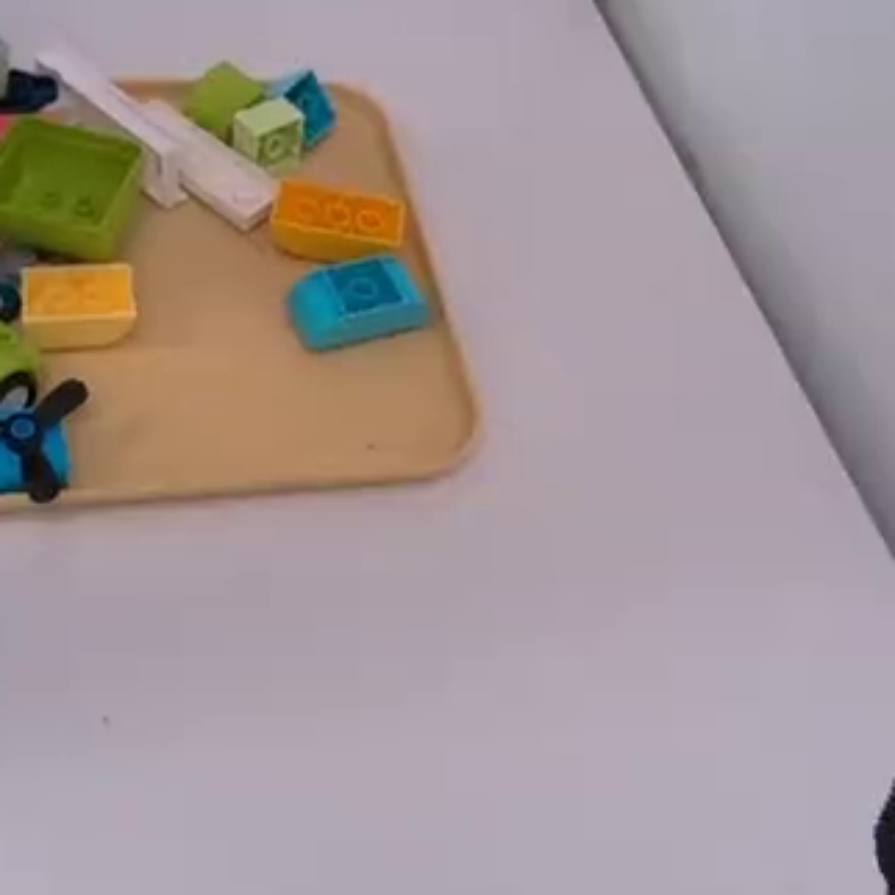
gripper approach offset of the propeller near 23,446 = 12.0 inches
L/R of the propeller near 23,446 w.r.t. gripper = left
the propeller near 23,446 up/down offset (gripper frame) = 5.0 inches down
